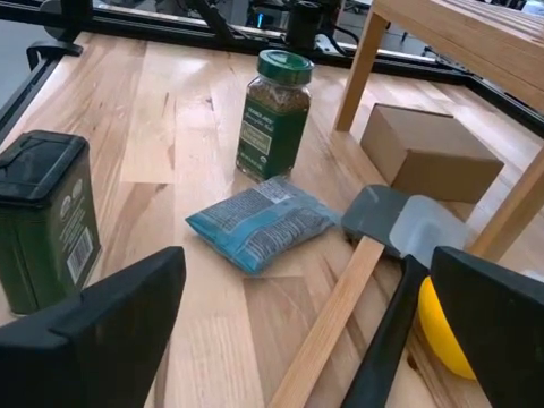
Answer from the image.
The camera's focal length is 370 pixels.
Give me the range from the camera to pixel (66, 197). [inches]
I'd estimate 7.2 in.
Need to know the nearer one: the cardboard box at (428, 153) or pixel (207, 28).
Pretty sure it's the cardboard box at (428, 153).
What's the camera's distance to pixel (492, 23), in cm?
The camera is 23.4 cm from pixel (492, 23).
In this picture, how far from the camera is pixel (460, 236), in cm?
About 30.1 cm.
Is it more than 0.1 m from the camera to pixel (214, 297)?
yes
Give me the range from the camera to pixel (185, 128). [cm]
Its depth is about 38.8 cm.
